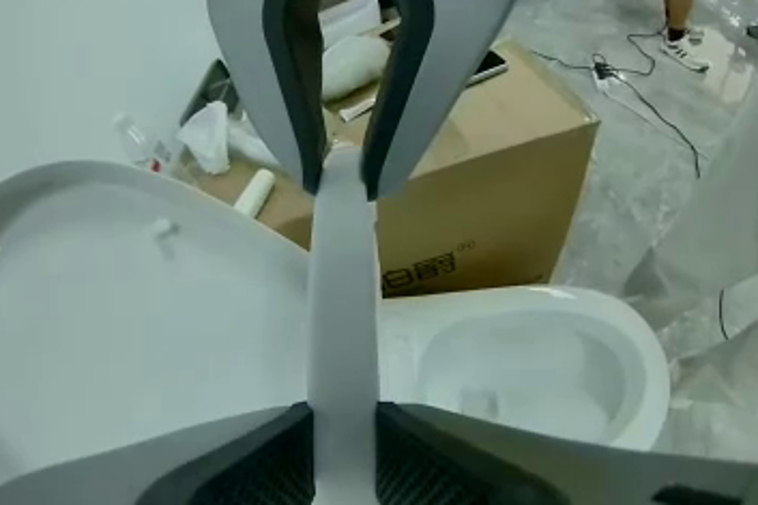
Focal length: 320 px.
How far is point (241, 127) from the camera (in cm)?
64.7
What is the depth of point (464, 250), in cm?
56.8
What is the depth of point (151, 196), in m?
0.312
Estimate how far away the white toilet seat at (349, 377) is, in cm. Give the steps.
Actual span: about 2.5 cm
Edge pixels: (308, 379), (379, 377)
Span in the image = sqrt((379 - 308)^2 + (379 - 377)^2) = 71 px
Depth = focal length * actual span / span in the image = 320 * 2.5 / 71 = 11.3 cm
